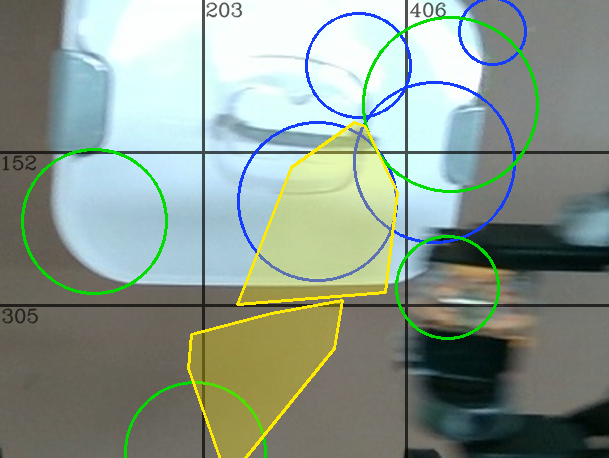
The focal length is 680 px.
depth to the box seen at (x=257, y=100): 0.468m.
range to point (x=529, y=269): 0.292m.
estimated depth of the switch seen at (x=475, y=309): 0.286m.
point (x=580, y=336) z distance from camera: 0.899m.
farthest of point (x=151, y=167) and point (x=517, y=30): Point (x=517, y=30).
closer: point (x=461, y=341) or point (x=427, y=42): Point (x=461, y=341).
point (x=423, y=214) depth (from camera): 0.560m.
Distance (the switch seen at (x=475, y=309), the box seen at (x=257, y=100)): 0.242m.
